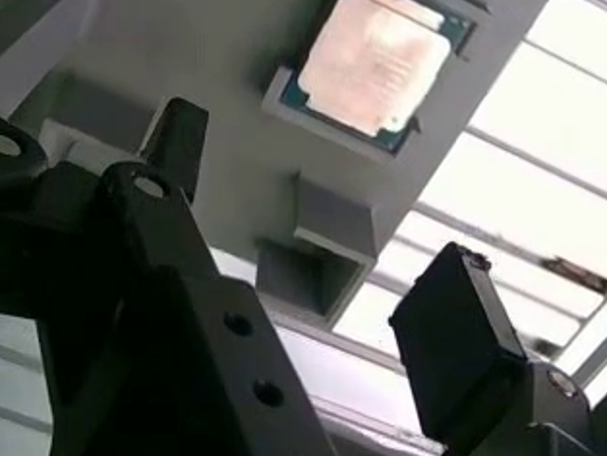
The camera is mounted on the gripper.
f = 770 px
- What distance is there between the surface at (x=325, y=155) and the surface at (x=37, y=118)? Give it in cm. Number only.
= 11.3
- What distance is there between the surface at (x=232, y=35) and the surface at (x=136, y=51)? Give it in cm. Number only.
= 3.6
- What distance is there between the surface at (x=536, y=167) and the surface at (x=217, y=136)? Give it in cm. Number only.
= 12.7
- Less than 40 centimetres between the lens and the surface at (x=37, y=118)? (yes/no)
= yes
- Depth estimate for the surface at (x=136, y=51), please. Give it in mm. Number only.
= 278
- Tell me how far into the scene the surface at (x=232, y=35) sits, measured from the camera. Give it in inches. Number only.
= 10.9
